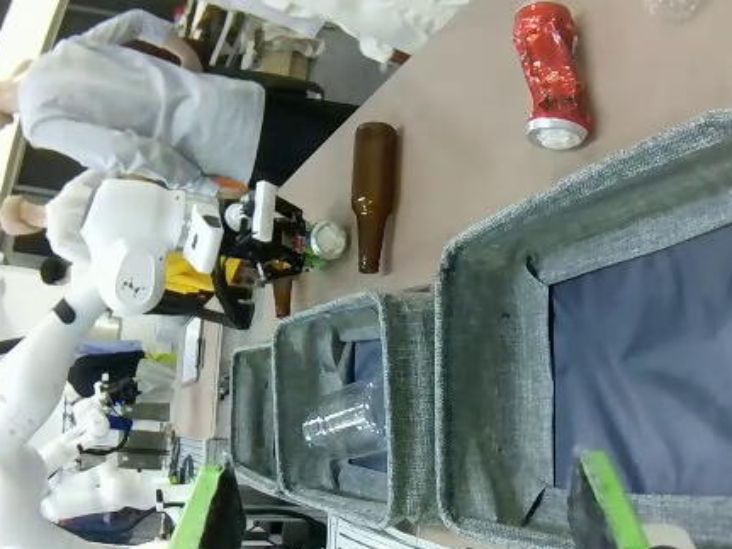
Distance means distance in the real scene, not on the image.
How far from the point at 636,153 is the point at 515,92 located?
0.926 feet

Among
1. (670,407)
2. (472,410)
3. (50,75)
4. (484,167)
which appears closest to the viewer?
(670,407)

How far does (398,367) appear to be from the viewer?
0.530 metres

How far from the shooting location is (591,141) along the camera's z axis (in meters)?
0.458

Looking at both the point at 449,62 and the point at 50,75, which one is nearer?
the point at 449,62

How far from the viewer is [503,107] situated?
22.78 inches

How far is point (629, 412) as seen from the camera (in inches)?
14.89

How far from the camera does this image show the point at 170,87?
133.7cm

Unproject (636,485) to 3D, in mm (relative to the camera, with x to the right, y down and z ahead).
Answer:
(177, 137, 360)

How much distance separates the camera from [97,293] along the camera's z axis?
2.584 feet

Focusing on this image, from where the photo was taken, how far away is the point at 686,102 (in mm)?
373

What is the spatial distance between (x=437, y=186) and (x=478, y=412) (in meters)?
0.295

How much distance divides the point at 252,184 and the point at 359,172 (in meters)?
0.790

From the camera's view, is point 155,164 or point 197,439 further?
point 197,439

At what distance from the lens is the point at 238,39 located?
12.455 feet

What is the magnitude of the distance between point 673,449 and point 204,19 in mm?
3797

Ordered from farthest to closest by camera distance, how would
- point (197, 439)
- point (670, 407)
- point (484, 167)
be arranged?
point (197, 439)
point (484, 167)
point (670, 407)

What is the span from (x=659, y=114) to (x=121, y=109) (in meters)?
1.209

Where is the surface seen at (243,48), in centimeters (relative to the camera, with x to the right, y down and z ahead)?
(-81.2, -149.8, 383.3)

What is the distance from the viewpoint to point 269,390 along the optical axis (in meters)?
1.087

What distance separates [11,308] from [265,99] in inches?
170.25

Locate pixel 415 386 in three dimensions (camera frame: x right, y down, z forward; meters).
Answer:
(0.043, 0.098, 0.532)

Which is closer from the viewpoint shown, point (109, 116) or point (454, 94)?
point (454, 94)
